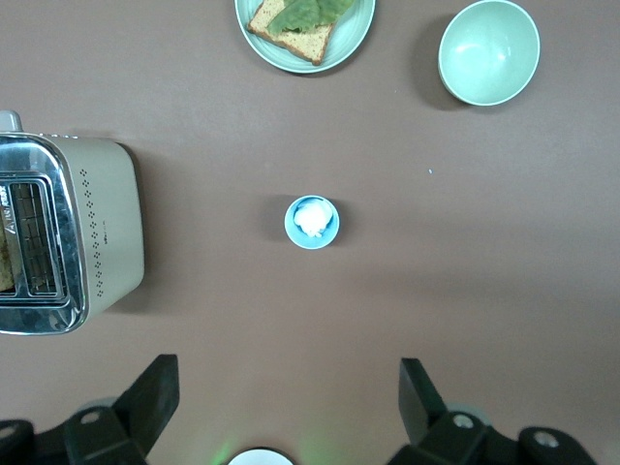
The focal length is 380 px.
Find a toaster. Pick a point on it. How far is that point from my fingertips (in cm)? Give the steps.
Where the fingertips would meet: at (289, 378), depth ≈ 16.4 cm
Toaster: at (72, 249), depth ≈ 45.2 cm
Ahead = object depth − fingertip depth = 45.2 − 16.4 = 28.8 cm
Right of the fingertips ≈ -28.2 cm
Down from the fingertips ≈ -4.7 cm
Distance = √(ahead² + right² + down²) = √(28.8² + (-28.2)² + (-4.7)²) = 40.6 cm
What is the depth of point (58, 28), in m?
0.565
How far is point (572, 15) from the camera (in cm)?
54.3
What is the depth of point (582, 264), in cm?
61.6
